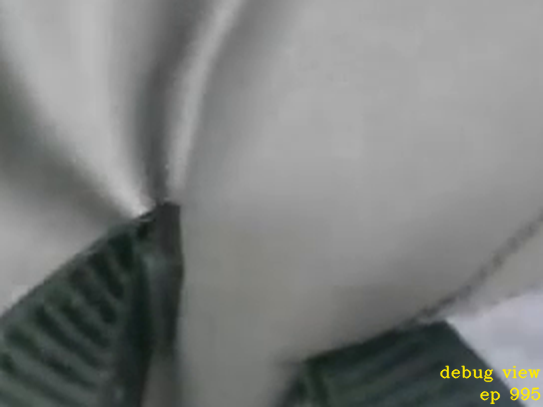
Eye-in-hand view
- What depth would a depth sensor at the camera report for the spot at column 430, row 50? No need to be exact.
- 13 cm
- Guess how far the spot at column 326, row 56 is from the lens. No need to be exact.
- 14 cm
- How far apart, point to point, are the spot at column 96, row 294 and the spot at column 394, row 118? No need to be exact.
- 5 cm
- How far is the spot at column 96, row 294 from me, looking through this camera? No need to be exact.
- 13 cm
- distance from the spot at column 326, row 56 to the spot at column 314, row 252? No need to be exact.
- 3 cm
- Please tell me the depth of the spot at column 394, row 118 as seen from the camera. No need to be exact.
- 14 cm
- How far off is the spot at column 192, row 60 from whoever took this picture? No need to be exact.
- 15 cm
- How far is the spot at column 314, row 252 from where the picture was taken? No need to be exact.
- 14 cm
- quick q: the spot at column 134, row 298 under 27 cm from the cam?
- yes
